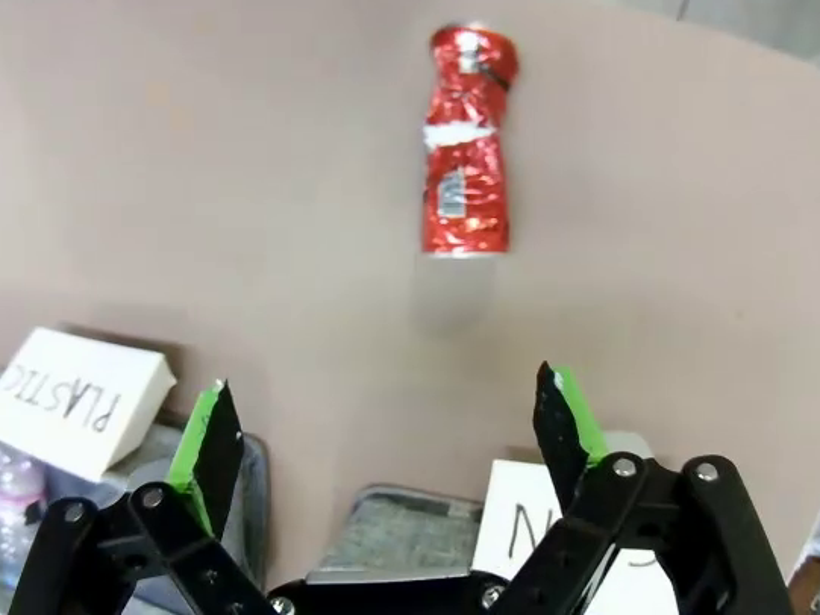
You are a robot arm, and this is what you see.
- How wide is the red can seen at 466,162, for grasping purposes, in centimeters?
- ~4.3cm
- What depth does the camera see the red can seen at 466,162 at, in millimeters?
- ~293mm
